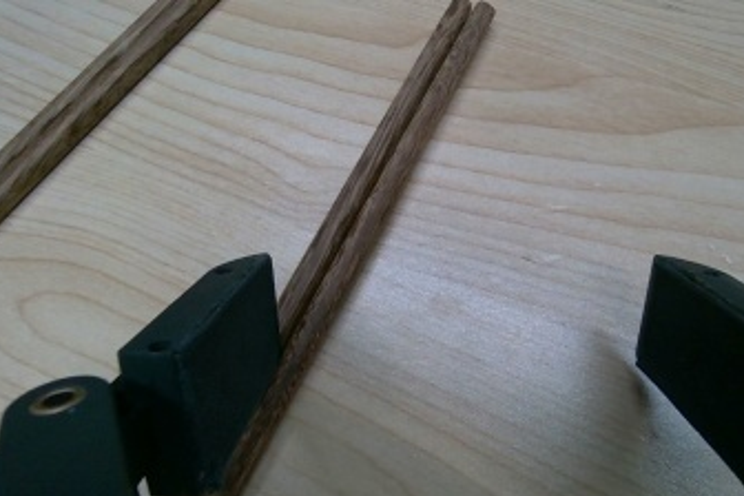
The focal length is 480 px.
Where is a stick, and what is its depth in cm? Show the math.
Location: (18, 167)
Edge pixels: (52, 104), (83, 135)
Apparent size = √((83 - 52)² + (135 - 104)²) = 44 px
Actual size ≈ 1.3 cm
Depth = focal length · actual size / apparent size = 480 · 1.3 / 44 = 14.2 cm
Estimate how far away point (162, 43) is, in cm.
15.4
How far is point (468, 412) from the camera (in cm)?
10.2
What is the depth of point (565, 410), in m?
0.10
